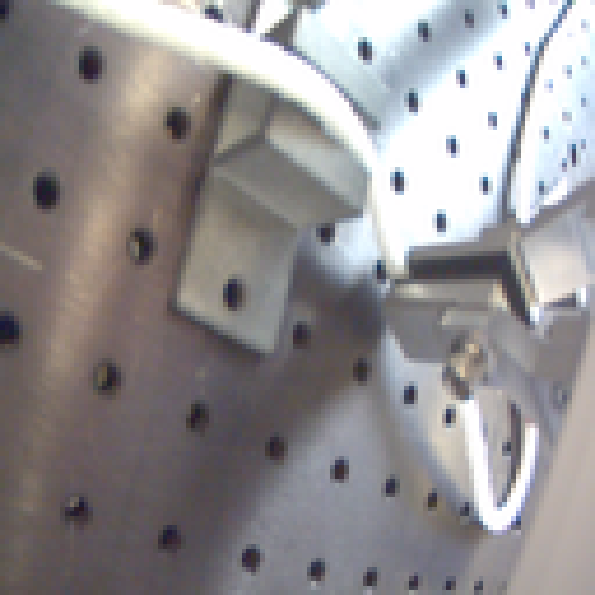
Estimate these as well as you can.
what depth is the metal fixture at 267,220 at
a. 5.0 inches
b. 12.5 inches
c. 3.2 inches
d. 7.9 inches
a. 5.0 inches
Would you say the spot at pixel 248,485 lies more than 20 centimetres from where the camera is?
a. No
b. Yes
a. No
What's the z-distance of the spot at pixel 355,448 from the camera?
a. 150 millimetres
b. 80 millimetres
a. 150 millimetres
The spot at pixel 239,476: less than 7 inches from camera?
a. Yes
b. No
a. Yes
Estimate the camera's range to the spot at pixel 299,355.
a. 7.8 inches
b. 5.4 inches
b. 5.4 inches
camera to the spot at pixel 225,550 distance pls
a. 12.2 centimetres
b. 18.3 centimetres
a. 12.2 centimetres
